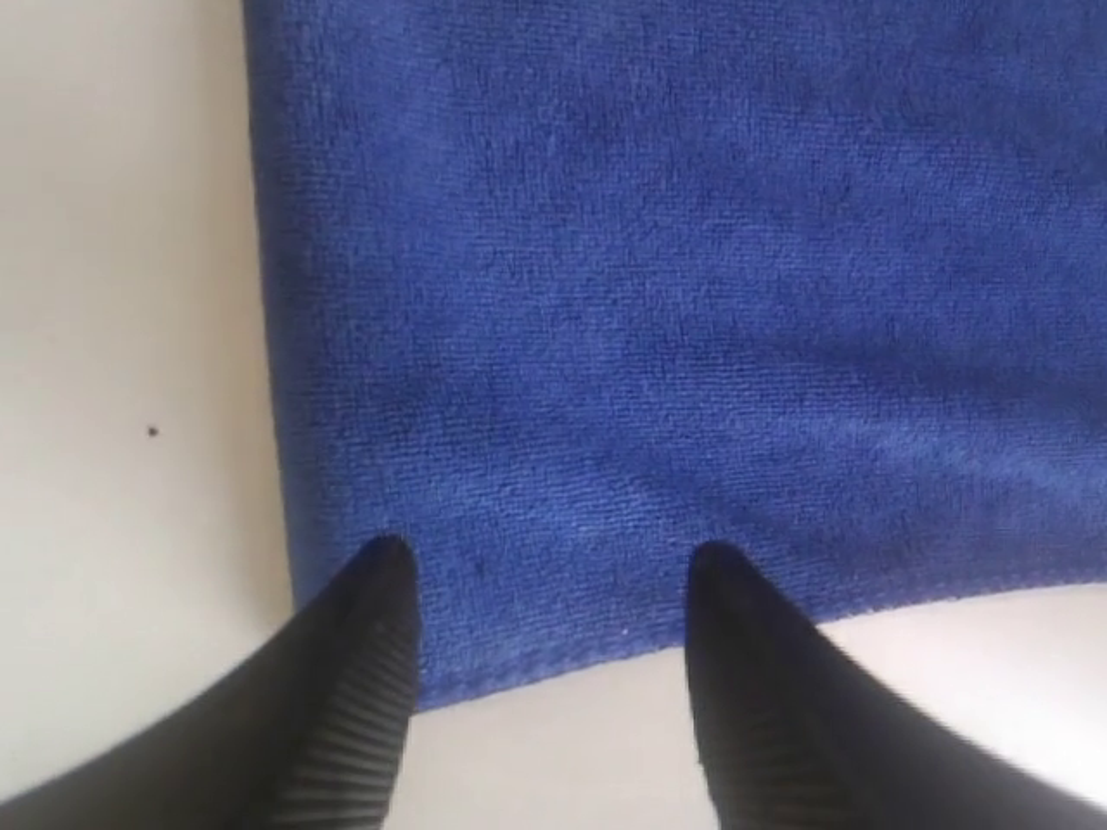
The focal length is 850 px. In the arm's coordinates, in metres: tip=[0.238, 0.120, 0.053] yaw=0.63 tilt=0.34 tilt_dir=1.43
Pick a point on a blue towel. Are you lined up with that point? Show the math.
Blue towel: at (640, 280)
Where the gripper would land: (499, 531)
Gap right in the picture ≈ 0.028 m
Gap up in the picture ≈ 0.045 m
Picture right, in the arm's axes = (cos(yaw), sin(yaw)) = (cos(0.63), sin(0.63)) = (0.808, 0.589)
Picture up, in the arm's axes = (-sin(yaw), cos(yaw)) = (-0.589, 0.808)
Move = gap right × picture right + gap up × picture up = 0.028 × (0.808, 0.589) + 0.045 × (-0.589, 0.808) = (-0.004, 0.053) m
Target = tip + move = (0.238, 0.120) + (-0.004, 0.053) = (0.234, 0.173) m
Distance to move = √((-0.004)² + 0.053²) = 0.053 m
Lined up (within 0.02 m)? 0.053 ≥ 0.02, so no
